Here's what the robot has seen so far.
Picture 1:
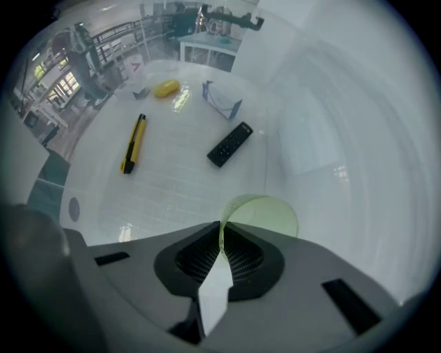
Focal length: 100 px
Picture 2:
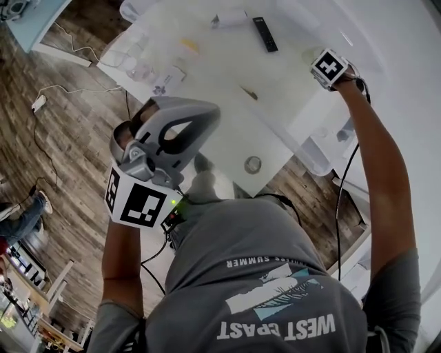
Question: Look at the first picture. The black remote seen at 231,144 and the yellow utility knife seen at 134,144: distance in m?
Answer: 0.255 m

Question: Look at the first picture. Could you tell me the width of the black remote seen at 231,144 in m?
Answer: 0.046 m

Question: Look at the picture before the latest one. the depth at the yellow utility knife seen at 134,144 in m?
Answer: 0.220 m

